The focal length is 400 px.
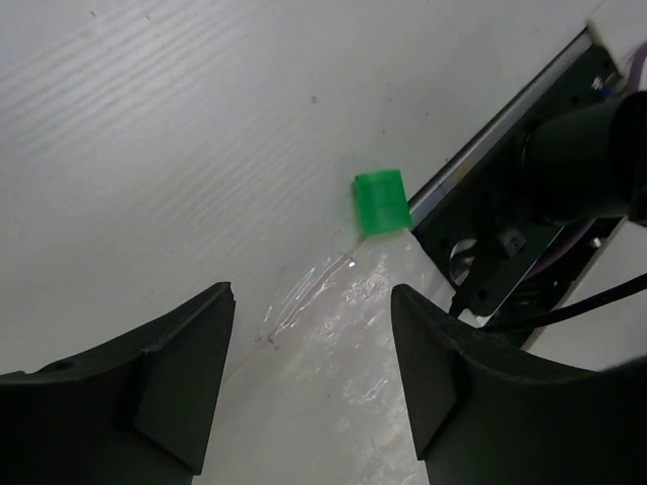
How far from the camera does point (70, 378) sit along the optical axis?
63 mm

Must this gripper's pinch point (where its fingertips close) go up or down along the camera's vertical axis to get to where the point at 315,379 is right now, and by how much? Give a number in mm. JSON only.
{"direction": "down", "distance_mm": 49}

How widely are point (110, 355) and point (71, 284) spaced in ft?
0.32

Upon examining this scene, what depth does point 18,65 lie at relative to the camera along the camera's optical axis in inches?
5.98

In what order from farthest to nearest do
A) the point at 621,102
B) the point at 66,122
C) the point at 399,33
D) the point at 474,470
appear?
the point at 399,33 > the point at 621,102 > the point at 66,122 > the point at 474,470

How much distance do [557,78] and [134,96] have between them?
0.833 feet

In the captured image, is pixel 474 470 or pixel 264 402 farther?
pixel 264 402

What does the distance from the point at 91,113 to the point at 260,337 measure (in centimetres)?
12.1

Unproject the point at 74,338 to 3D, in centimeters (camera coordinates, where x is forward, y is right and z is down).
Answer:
(16.0, -10.3, 3.7)

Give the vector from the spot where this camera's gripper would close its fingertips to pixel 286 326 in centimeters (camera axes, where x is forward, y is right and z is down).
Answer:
(4.3, -1.3, 2.2)

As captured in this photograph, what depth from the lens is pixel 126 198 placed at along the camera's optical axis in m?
0.17

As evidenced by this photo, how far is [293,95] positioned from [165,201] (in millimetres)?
79

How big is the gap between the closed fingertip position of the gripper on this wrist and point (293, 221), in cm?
5.4

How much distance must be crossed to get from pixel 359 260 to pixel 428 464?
4.62 inches

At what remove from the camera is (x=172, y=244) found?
173mm

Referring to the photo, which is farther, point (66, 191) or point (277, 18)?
point (277, 18)

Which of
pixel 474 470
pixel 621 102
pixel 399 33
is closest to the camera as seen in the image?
pixel 474 470

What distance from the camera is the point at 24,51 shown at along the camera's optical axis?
0.15 meters

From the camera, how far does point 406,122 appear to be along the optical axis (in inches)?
8.50

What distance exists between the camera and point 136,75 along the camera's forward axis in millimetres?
167

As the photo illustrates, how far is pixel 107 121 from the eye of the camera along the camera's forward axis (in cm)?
16.3

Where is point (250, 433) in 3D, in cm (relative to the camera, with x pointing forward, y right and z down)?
(18.6, -3.6, 8.8)

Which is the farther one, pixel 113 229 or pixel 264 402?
pixel 264 402

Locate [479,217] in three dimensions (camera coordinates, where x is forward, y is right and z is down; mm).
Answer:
(227, 88, -18)

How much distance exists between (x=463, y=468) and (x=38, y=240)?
0.550ft

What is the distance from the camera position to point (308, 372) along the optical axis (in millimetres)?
196

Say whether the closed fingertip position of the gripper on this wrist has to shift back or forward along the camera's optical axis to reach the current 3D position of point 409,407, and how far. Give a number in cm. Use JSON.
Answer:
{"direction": "back", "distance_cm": 2.9}
